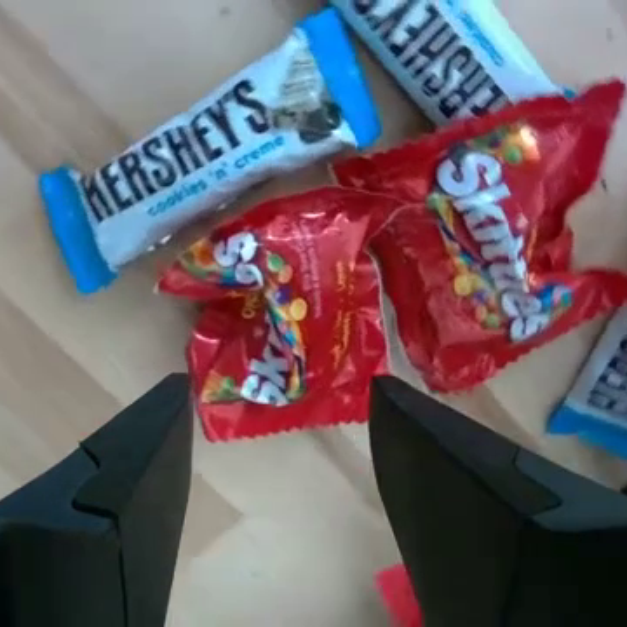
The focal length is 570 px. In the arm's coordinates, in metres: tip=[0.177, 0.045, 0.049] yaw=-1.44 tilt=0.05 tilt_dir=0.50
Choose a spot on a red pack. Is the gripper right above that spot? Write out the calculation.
Red pack: pixel (288, 340)
Spot straight below the gripper: (285, 336)
Error right in the image ≈ 0.001 m
Error up in the image ≈ -0.001 m
Image right, in the arm's axes = (cos(yaw), sin(yaw)) = (cos(-1.44), sin(-1.44)) = (0.130, -0.991)
Image up, in the arm's axes = (-sin(yaw), cos(yaw)) = (0.991, 0.130)
Move = error right × image right + error up × image up = 0.001 × (0.130, -0.991) + (-0.001) × (0.991, 0.130) = (-0.001, -0.001) m
Target = tip + move = (0.177, 0.045) + (-0.001, -0.001) = (0.176, 0.044) m
Distance to move = √((-0.001)² + (-0.001)²) = 0.001 m
Lined up (within 0.02 m)? 0.001 < 0.02, so yes
